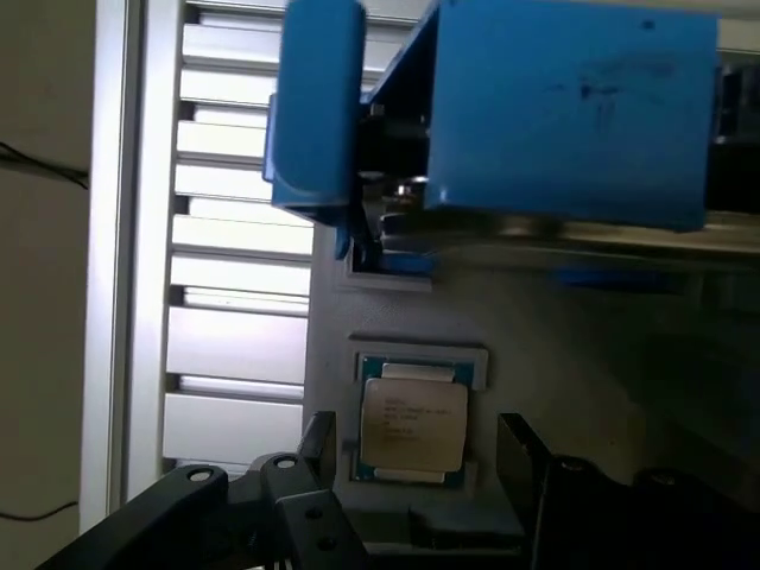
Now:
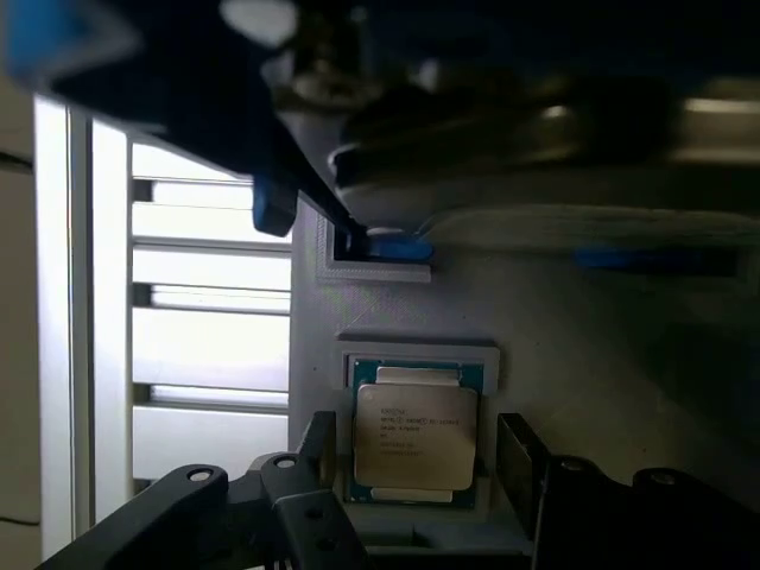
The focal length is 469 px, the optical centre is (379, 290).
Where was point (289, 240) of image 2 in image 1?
[309, 252]
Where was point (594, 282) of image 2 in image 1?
[571, 295]
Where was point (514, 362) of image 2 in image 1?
[501, 363]
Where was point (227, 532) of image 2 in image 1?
on the gripper
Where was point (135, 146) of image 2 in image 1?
[178, 167]
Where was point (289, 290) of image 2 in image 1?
[307, 295]
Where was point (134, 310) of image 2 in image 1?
[171, 309]
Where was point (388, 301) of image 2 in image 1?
[394, 306]
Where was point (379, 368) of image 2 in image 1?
[384, 365]
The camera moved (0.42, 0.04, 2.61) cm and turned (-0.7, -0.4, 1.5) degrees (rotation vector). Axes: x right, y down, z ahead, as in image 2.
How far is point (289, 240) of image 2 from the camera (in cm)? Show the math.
In image 1: (309, 252)
Lens distortion: small
Corrected for the turn = (309, 252) rotated by (0.7, 0.4, -1.5) degrees = (311, 248)
Parallax in x = 311 - 289 = 22 px
Pixels from centre = 311 - 379 = -68 px
Depth = (focal length * move right - pixels from centre * move ahead) / parallax = (469 * 0.42 - (-68) * 2.61) / 22 = (196.98 - (-177.48)) / 22 = 374.46 / 22 = 17.0 cm
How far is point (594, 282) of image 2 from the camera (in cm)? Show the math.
In image 1: (571, 295)
Lens distortion: small
Corrected for the turn = (571, 295) rotated by (0.7, 0.4, -1.5) degrees = (575, 284)
Parallax in x = 575 - 594 = -19 px
Pixels from centre = 575 - 379 = 196 px
Depth = (focal length * move right - pixels from centre * move ahead) / parallax = (469 * 0.42 - 196 * 2.61) / (-19) = (196.98 - 511.56) / (-19) = -314.58 / (-19) = 16.6 cm
